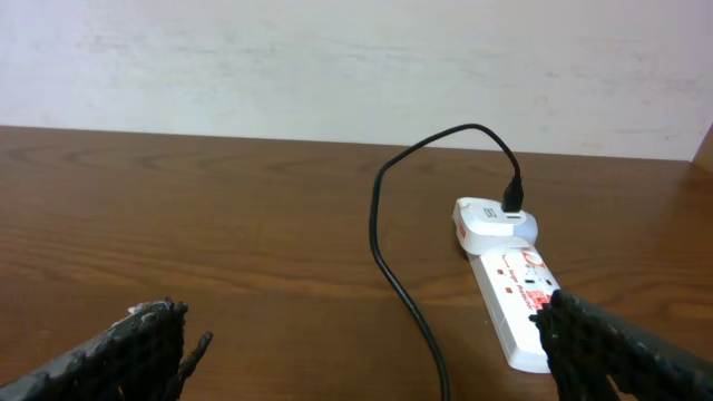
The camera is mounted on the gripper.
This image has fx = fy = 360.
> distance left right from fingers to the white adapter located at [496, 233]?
It's 12.9cm to the right.
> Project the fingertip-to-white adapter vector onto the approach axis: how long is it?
That'd be 21.5cm.
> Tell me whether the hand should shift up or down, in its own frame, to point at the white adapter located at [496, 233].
You'd move down.
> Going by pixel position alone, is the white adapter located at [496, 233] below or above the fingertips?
The white adapter located at [496, 233] appears above the fingertips in the 2D image.
